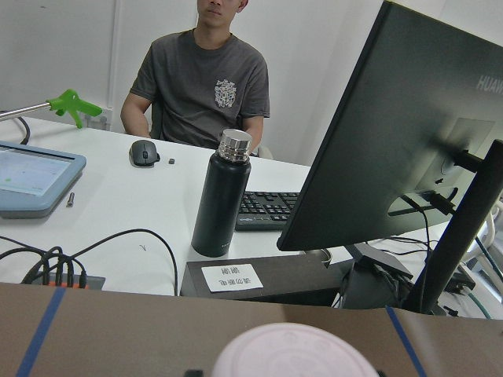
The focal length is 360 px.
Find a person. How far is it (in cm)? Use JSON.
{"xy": [200, 86], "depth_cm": 134.7}
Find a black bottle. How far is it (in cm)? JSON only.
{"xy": [221, 196], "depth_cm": 59.4}
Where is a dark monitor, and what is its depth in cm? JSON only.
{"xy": [393, 133], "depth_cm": 44.5}
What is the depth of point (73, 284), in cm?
48.8
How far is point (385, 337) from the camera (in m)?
0.44
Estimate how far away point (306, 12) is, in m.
2.09
